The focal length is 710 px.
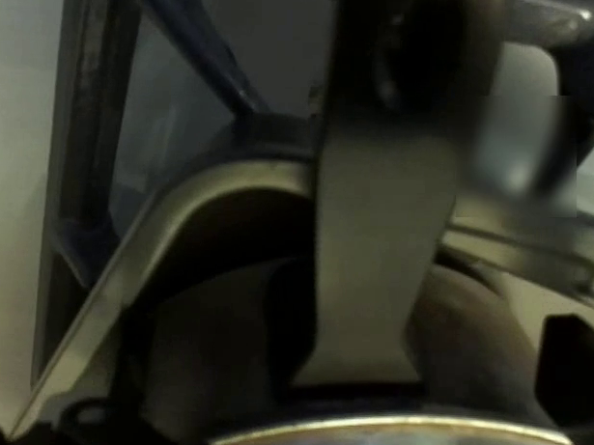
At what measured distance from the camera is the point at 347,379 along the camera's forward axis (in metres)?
0.140

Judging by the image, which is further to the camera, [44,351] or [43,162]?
[44,351]

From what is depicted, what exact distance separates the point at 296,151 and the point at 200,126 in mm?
109

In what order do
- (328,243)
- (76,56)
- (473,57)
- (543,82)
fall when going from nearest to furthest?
1. (473,57)
2. (328,243)
3. (76,56)
4. (543,82)

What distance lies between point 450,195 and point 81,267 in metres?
0.148

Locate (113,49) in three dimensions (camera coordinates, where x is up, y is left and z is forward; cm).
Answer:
(4.6, 4.9, 18.7)

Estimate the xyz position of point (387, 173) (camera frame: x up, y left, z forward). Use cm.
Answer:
(0.7, -1.2, 10.0)

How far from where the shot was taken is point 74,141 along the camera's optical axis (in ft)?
0.666

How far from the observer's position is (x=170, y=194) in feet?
0.401

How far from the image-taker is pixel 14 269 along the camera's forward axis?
242 mm

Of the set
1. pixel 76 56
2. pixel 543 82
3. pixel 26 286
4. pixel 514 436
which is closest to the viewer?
pixel 514 436

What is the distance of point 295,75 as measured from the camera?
0.223m

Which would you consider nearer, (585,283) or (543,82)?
(585,283)

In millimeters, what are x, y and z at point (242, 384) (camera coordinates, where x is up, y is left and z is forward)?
(-34, 12, 147)

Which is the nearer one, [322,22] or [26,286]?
[322,22]

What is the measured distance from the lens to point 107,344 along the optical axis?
0.487 ft

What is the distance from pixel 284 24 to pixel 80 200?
8.2cm

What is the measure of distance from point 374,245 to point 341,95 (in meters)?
0.030

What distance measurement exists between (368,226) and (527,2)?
0.102 metres

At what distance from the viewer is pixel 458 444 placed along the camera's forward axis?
140 millimetres

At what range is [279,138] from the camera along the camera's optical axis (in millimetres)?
118

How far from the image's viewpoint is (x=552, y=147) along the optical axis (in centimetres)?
19.7

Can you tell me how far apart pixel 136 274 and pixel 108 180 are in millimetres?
91
